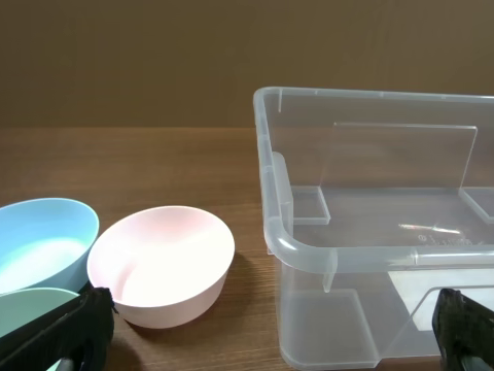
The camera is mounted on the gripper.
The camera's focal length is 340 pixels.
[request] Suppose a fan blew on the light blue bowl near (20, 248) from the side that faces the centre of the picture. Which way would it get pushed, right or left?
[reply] left
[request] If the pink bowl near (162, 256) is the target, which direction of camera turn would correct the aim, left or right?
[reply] left
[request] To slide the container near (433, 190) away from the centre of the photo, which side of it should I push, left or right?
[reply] left
